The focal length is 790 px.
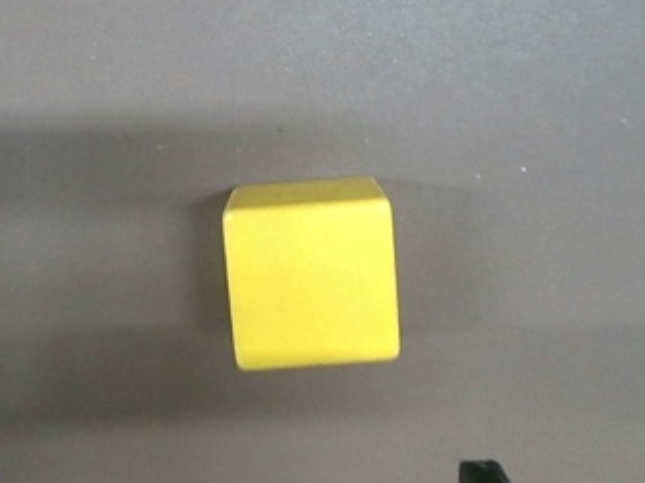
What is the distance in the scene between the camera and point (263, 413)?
0.289m

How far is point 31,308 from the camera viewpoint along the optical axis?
0.907ft

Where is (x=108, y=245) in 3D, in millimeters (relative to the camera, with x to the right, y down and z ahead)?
(-76, 1, 273)

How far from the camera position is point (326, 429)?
11.45 inches

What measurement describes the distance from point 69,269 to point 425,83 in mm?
140

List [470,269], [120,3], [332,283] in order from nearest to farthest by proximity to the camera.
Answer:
[332,283] → [120,3] → [470,269]

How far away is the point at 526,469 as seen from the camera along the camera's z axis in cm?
29.7

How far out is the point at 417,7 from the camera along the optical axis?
26.0 centimetres

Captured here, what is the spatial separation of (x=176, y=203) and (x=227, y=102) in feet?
0.129

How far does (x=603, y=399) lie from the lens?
0.961 ft

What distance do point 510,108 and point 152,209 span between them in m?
0.128

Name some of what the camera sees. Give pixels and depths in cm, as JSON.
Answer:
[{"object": "block", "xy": [312, 271], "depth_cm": 22.7}]

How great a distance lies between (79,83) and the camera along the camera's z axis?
26.1 centimetres

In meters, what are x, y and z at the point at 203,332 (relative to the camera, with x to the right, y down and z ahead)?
(-0.043, 0.032, 0.281)

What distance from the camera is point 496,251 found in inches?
11.01

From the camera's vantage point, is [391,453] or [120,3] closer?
[120,3]

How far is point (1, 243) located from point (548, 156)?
194mm

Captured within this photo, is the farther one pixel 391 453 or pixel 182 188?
pixel 391 453
